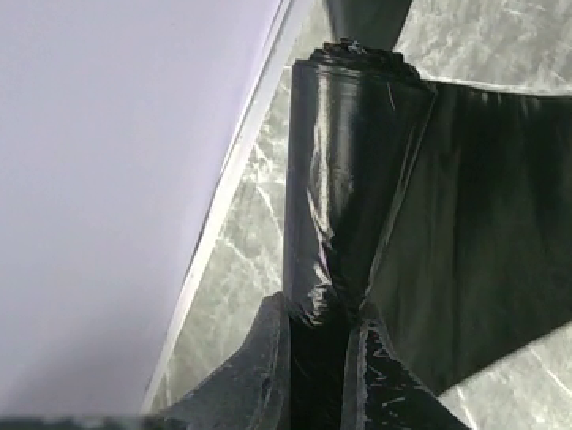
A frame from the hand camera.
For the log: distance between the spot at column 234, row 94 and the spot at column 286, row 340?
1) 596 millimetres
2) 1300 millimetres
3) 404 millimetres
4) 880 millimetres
1) 596 millimetres
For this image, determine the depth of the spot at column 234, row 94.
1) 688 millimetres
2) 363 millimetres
1) 688 millimetres
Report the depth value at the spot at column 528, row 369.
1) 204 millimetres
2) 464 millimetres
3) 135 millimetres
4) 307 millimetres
2) 464 millimetres
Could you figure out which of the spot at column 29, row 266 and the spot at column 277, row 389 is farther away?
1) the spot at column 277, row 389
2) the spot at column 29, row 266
2) the spot at column 29, row 266
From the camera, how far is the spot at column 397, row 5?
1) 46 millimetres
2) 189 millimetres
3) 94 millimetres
2) 189 millimetres
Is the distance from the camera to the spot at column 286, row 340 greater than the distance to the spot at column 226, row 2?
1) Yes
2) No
2) No
